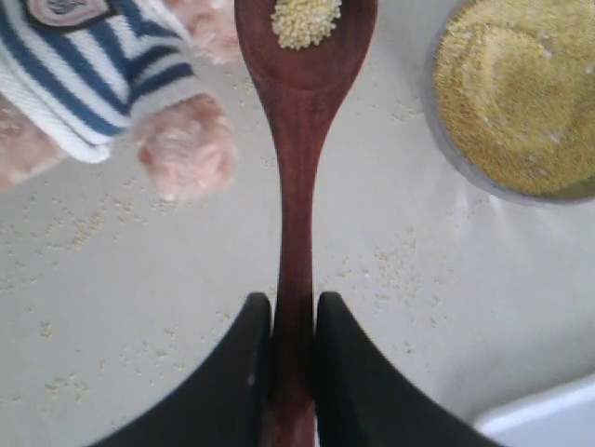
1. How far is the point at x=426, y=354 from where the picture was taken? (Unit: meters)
0.314 meters
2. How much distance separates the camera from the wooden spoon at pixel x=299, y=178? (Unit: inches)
4.3 inches
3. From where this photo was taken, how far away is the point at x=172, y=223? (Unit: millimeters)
320 millimeters
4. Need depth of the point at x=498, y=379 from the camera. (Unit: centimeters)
31.2 centimeters
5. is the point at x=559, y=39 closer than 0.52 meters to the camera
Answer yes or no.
yes
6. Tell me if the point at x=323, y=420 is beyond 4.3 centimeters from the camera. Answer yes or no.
yes
